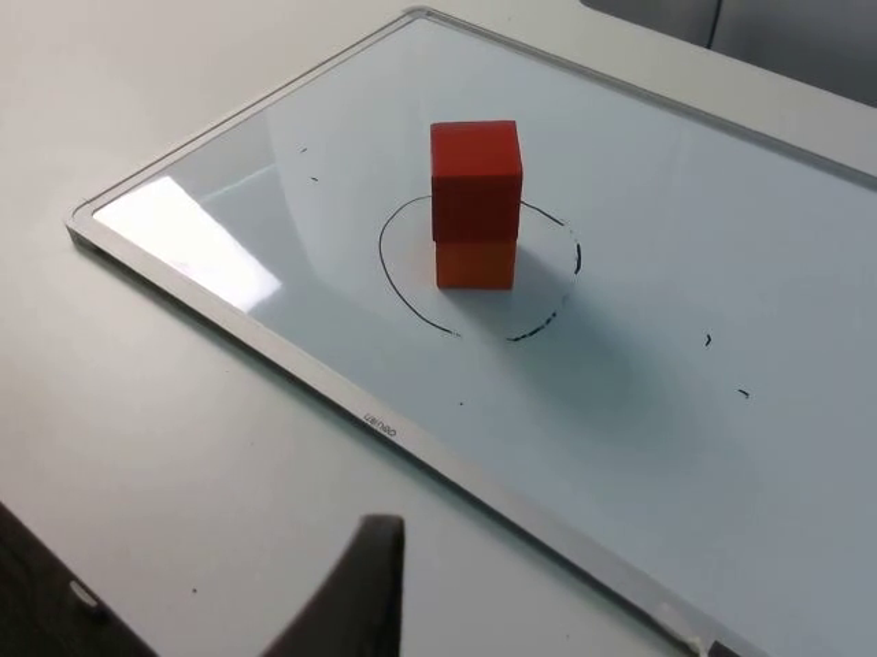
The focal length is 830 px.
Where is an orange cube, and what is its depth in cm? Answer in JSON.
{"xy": [476, 264], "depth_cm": 51.0}
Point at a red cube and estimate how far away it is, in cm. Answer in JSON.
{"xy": [476, 179], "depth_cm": 45.1}
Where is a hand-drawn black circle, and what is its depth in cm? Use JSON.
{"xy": [413, 288], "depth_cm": 53.3}
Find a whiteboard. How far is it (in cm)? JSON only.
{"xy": [248, 274], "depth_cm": 54.5}
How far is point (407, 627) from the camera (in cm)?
39.3
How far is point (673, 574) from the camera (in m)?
0.41
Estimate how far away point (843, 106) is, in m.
0.68
